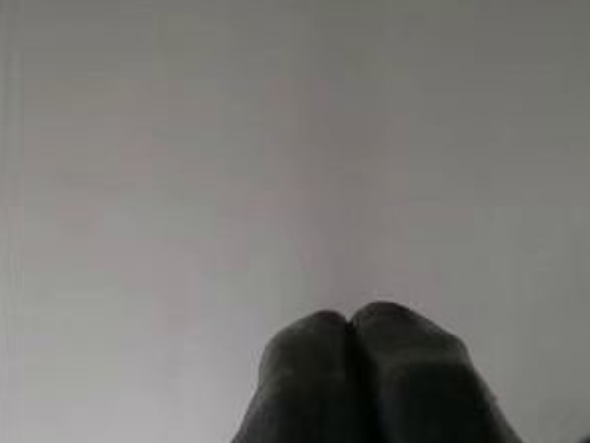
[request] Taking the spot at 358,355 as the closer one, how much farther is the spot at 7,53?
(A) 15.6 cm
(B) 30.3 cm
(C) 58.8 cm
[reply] C
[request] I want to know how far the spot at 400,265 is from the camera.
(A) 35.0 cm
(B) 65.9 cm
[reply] B
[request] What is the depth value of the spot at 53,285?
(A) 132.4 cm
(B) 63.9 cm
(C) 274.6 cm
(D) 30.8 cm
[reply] B
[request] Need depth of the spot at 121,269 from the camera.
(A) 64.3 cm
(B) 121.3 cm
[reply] A
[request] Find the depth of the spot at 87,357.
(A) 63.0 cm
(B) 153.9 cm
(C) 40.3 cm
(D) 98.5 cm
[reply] A
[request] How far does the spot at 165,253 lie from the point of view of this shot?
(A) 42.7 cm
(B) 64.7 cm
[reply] B
